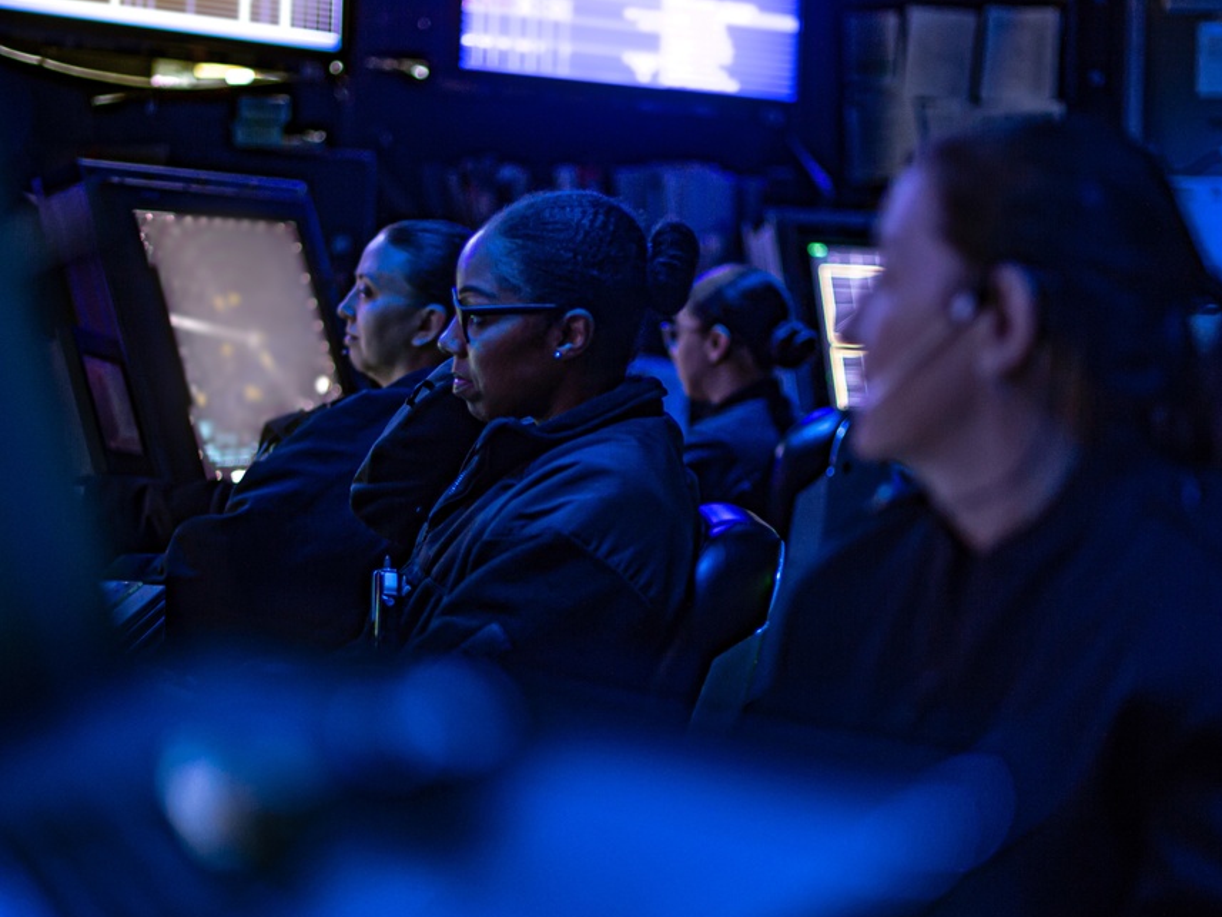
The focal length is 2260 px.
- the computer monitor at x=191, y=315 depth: 2.7 m
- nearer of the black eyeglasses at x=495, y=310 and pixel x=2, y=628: Pixel x=2, y=628
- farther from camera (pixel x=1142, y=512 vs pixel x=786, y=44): Pixel x=786, y=44
